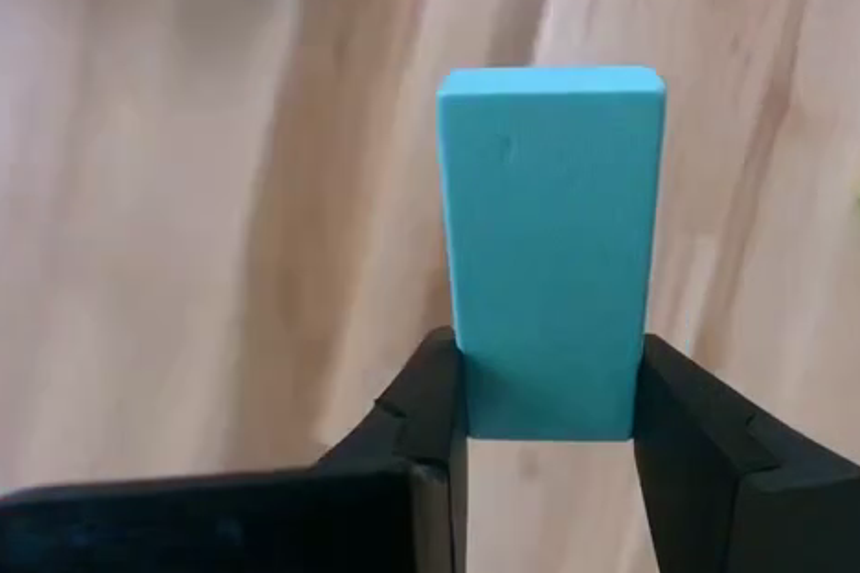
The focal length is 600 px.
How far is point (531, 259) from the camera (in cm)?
8.7
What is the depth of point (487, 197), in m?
0.084
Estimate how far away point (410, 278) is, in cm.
22.5
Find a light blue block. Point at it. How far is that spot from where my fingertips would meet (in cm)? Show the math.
Where the fingertips would meet: pixel (568, 368), depth ≈ 11.0 cm
Light blue block: pixel (552, 131), depth ≈ 7.9 cm
Forward = object depth − fingertip depth = 7.9 − 11.0 = -3.1 cm
Right of the fingertips ≈ -0.5 cm
Down from the fingertips ≈ -3.7 cm
Straight-line distance = √(forward² + right² + down²) = √((-3.1)² + (-0.5)² + (-3.7)²) = 4.9 cm
